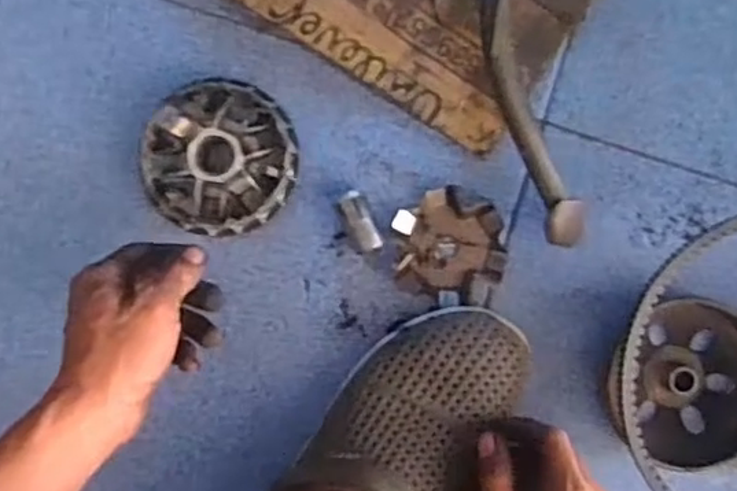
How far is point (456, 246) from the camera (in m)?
0.564
